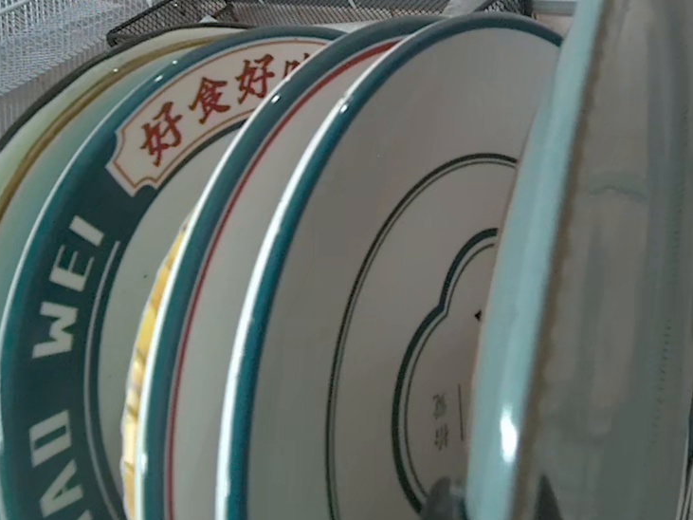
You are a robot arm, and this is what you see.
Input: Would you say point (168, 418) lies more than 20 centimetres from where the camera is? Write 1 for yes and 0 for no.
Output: 0
